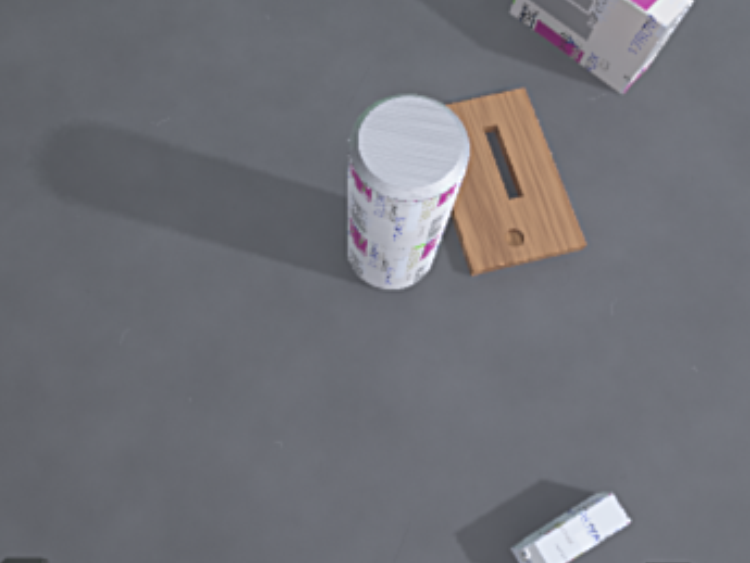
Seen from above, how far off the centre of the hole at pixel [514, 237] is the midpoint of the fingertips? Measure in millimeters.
199

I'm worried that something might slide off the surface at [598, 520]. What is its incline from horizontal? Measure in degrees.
1

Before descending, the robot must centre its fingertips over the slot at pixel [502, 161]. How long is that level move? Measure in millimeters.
244

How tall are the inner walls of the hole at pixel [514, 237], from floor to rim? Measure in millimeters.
5

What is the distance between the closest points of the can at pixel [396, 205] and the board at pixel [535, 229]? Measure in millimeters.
17

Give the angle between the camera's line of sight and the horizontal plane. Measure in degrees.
72

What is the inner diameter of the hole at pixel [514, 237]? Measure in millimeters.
12

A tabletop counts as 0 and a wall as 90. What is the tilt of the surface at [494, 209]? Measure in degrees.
0

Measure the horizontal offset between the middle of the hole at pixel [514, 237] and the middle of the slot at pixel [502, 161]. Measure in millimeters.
52

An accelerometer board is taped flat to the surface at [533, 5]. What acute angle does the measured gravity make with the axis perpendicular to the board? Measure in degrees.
90

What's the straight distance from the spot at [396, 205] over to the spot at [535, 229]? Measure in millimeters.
154

